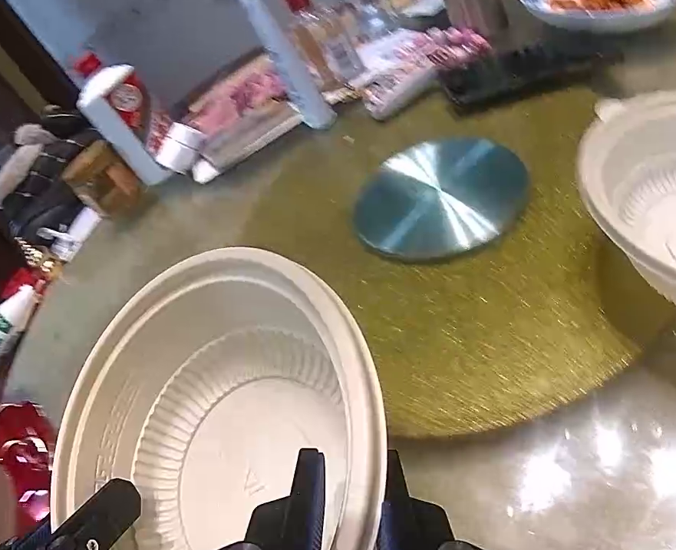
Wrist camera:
the large cream ribbed bowl at pixel (224, 397) depth (from camera):
7in
viewer distance to the spot at pixel (320, 446):
6in
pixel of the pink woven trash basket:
Not visible
steel disc (x, y):
(443, 197)
